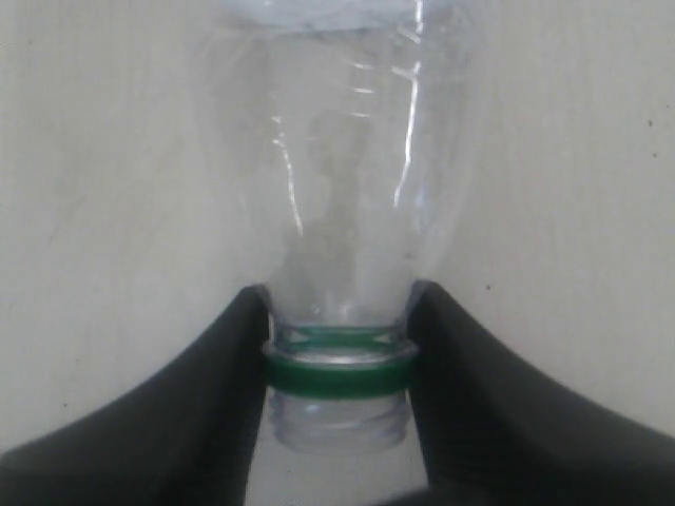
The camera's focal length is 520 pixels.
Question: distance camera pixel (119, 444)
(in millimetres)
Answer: 63

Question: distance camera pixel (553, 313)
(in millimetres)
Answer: 145

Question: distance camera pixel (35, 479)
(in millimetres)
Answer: 54

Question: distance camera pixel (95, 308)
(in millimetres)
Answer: 151

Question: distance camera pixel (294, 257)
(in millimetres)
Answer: 144

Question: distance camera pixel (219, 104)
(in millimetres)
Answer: 154

